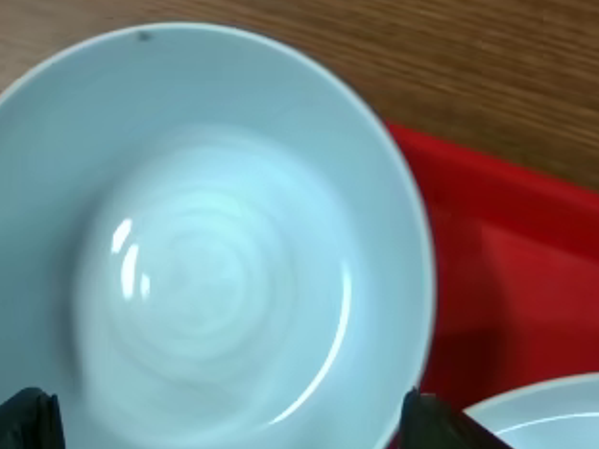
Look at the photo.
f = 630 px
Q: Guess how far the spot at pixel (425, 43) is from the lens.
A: 193 mm
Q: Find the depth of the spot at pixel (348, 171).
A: 157 mm
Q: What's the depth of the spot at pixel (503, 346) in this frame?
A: 178 mm
